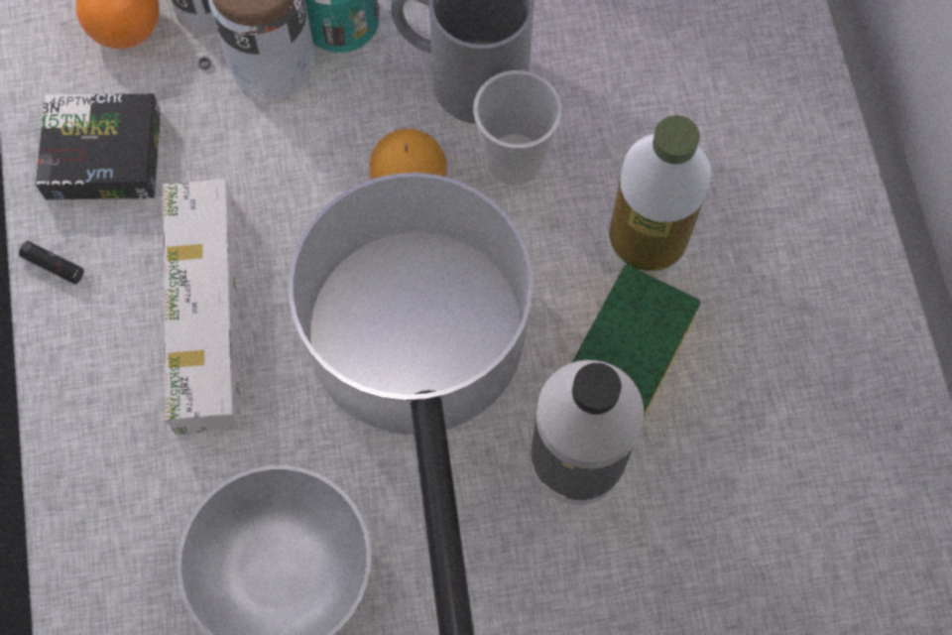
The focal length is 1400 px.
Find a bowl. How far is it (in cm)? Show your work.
Position in the image: (274, 556)
Edge pixels: (178, 550), (370, 550)
Apparent span = 370 - 178 = 192 px
Physical span ~ 13.3 cm
Depth = focal length * physical span / apparent span = 1400 * 13.3 / 192 = 97.0 cm
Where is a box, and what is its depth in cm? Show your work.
Position in the image: (98, 147)
Edge pixels: (40, 147), (158, 145)
Apparent span = sqrt((158 - 40)**2 + (147 - 145)**2) = 118 px
Physical span ~ 9.0 cm
Depth = focal length * physical span / apparent span = 1400 * 9.0 / 118 = 106.8 cm
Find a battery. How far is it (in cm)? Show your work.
Position in the image: (52, 262)
Edge pixels: (20, 247), (81, 277)
Apparent span = sqrt((81 - 20)**2 + (277 - 247)**2) = 68 px
Physical span ~ 5.4 cm
Depth = focal length * physical span / apparent span = 1400 * 5.4 / 68 = 111.2 cm
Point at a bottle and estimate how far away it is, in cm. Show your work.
Position in the image: (659, 197)
Edge pixels: (619, 183), (701, 205)
Apparent span = sqrt((701 - 619)**2 + (205 - 183)**2) = 85 px
Physical span ~ 5.9 cm
Depth = focal length * physical span / apparent span = 1400 * 5.9 / 85 = 97.2 cm
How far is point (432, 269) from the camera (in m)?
1.077
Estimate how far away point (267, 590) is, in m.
0.989
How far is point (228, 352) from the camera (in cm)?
101.6
